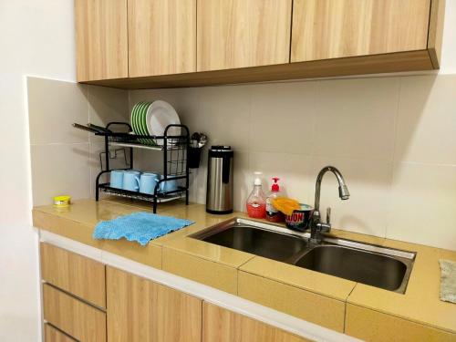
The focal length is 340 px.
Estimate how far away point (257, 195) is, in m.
1.504
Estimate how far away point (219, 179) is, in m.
1.534
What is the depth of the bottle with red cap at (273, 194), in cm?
143.7
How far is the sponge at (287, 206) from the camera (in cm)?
137.3
